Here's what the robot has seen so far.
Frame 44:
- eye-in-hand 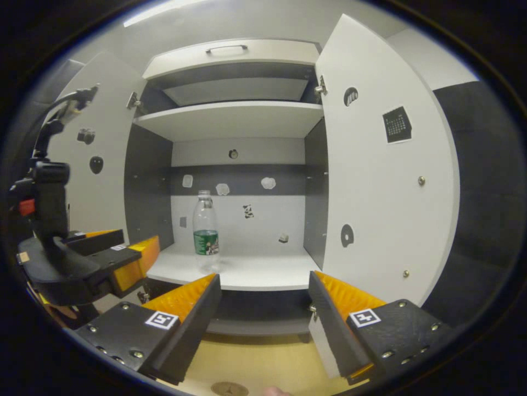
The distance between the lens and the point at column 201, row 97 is 0.51 m.
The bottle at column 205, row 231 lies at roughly 0.40 m from the camera.
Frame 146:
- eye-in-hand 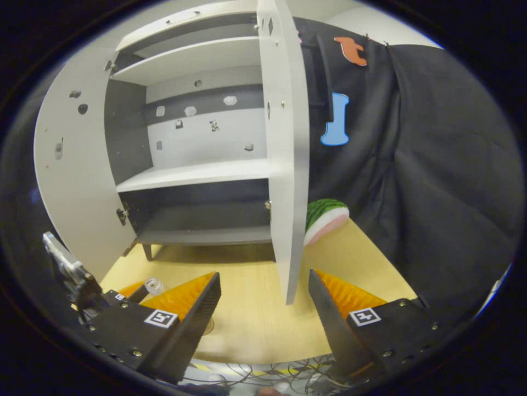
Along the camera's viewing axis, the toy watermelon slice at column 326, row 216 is 0.55 m out.
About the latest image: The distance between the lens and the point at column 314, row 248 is 0.56 m.
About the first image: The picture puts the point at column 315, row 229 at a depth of 0.48 m.
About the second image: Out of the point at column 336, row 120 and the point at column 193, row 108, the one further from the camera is the point at column 336, row 120.
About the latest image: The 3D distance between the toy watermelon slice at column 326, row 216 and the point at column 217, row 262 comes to 0.40 m.
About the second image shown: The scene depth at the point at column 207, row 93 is 0.53 m.
